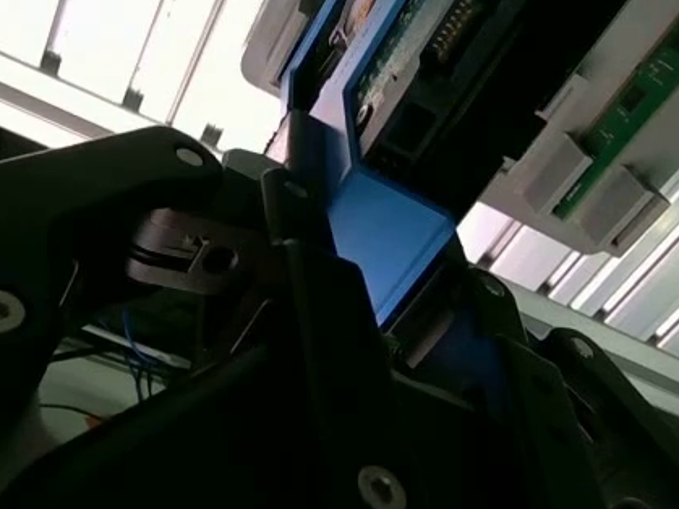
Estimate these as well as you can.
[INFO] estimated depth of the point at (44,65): 28.6 centimeters.
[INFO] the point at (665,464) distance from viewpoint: 10.1 centimeters.
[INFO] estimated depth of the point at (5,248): 7.3 centimeters.
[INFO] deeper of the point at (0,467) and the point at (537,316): The point at (537,316).
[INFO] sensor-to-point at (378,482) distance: 6.7 centimeters.
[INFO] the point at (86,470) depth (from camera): 6.0 centimeters.
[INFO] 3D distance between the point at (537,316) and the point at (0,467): 34.0 centimeters.
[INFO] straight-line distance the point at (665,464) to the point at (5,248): 9.8 centimeters.
